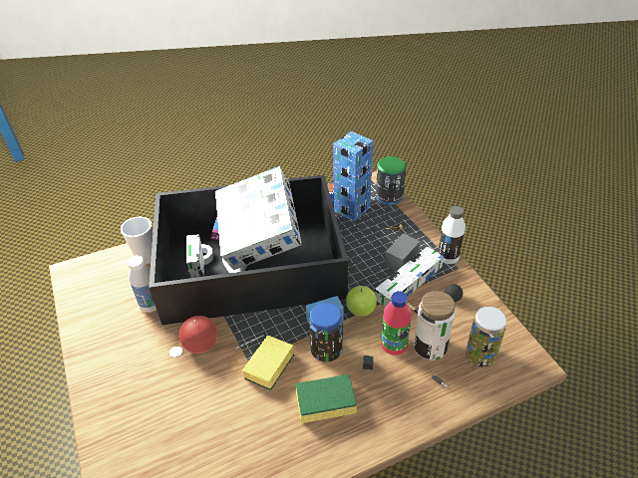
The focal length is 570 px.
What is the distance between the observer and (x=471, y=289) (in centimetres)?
127.5

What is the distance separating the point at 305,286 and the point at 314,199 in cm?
29.7

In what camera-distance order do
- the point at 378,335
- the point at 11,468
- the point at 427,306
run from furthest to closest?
the point at 11,468
the point at 378,335
the point at 427,306

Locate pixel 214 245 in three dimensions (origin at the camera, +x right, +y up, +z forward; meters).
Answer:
(-0.251, -0.016, 1.396)

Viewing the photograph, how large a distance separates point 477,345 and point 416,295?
0.217m

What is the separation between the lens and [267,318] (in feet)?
4.041

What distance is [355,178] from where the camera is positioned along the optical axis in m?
1.358

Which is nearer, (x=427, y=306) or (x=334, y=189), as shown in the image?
(x=427, y=306)

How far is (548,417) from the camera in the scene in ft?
5.572

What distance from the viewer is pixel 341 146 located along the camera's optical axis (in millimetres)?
1329

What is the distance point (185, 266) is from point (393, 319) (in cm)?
53.0

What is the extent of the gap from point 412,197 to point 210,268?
1.337 m

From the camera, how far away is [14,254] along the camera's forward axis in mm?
2281

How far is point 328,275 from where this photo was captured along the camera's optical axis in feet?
3.950

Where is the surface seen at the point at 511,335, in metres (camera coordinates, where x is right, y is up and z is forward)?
(0.406, -0.202, 1.180)

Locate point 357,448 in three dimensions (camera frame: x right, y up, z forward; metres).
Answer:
(0.069, -0.373, 1.012)

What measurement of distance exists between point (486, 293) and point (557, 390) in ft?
2.361

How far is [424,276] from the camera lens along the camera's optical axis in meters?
1.275

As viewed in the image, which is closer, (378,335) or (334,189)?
(378,335)

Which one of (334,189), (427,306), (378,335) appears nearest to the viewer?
(427,306)

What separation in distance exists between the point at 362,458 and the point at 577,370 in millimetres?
1120

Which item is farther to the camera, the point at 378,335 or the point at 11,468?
the point at 11,468

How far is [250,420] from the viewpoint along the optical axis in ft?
3.475
